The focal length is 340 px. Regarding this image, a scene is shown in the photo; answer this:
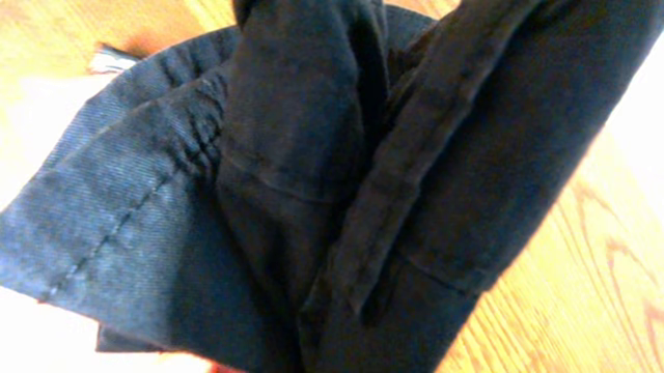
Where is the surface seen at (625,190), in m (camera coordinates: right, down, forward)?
(0.381, 0.004, 0.437)

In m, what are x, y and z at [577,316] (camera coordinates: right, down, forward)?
(0.285, 0.152, 0.391)

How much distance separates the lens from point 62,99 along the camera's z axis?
220mm

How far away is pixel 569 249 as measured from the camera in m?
0.393

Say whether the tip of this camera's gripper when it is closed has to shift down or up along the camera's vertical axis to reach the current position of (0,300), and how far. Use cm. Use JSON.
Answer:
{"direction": "down", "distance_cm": 3.6}

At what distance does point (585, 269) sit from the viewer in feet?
1.316

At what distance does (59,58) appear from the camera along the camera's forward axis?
0.222m

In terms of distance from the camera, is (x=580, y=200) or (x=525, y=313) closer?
(x=525, y=313)

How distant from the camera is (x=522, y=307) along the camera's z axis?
362mm

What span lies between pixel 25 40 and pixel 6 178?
0.090 meters

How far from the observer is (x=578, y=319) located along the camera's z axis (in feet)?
1.283

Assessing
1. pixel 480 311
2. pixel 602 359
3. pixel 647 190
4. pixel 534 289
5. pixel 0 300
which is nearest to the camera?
pixel 0 300

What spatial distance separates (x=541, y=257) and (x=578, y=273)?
0.064 m

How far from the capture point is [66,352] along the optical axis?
216 mm

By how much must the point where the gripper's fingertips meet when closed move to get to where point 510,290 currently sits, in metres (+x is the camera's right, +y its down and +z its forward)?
(0.190, 0.077, 0.263)

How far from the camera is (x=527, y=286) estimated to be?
36.7 centimetres

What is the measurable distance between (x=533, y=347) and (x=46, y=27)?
1.692ft

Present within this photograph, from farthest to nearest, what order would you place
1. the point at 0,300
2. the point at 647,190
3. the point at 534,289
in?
the point at 647,190 > the point at 534,289 > the point at 0,300

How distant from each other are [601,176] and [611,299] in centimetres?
15.4

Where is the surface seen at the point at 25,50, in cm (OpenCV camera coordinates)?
(-20.0, -8.9, 21.6)

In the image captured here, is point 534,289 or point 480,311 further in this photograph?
point 534,289

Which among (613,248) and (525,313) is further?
(613,248)

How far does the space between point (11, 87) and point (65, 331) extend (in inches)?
6.29

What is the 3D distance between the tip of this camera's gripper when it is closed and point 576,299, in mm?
423

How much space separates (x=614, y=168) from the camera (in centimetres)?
43.3

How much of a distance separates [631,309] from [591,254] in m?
0.099
